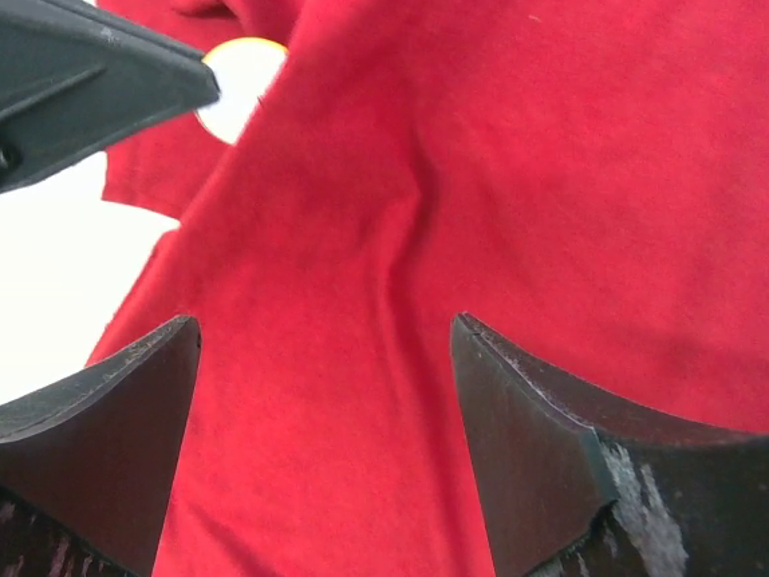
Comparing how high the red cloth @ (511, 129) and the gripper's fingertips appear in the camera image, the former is higher.
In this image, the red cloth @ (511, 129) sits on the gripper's right.
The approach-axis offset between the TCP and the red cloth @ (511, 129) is 11.0 cm.
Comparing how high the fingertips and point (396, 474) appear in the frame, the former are higher.
